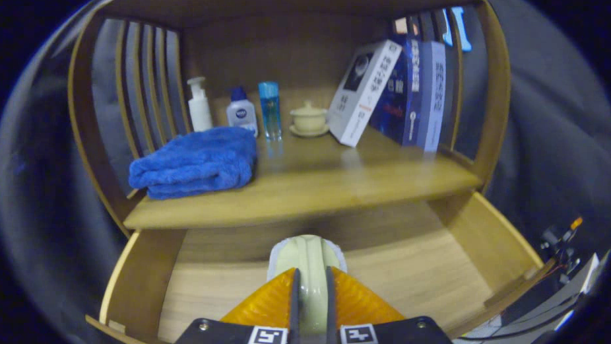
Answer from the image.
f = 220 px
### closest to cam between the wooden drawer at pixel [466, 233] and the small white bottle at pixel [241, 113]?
wooden drawer

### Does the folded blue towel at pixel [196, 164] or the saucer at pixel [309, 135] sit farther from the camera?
saucer

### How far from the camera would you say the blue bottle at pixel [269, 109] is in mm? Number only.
423

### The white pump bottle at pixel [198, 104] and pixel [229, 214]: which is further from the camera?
white pump bottle at pixel [198, 104]

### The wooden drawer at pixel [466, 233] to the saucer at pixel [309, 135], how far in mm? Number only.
367

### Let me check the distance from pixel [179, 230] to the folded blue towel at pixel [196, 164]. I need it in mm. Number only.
168

